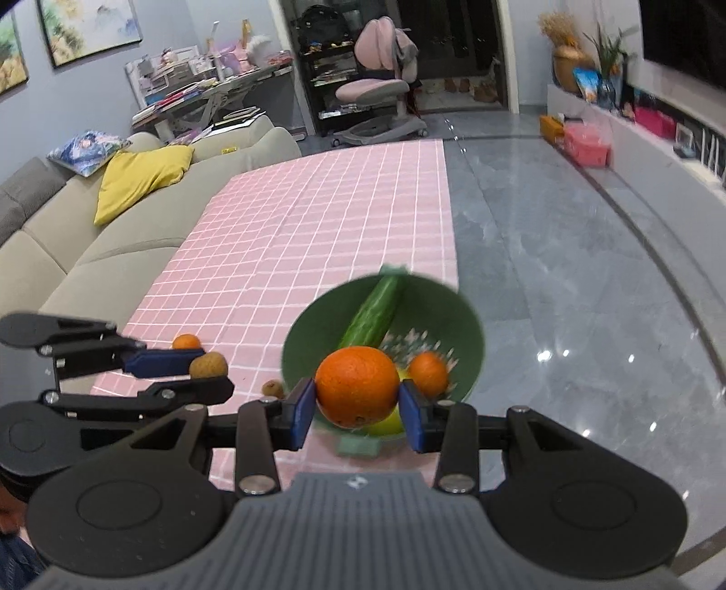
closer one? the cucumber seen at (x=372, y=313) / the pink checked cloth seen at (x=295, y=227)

cucumber

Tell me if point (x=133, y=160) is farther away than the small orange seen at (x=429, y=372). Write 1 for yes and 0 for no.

1

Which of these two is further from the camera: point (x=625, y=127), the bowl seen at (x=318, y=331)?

point (x=625, y=127)

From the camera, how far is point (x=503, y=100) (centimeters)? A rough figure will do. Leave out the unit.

243

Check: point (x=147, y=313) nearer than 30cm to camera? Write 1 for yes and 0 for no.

0

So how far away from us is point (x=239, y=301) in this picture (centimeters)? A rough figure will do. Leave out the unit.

54

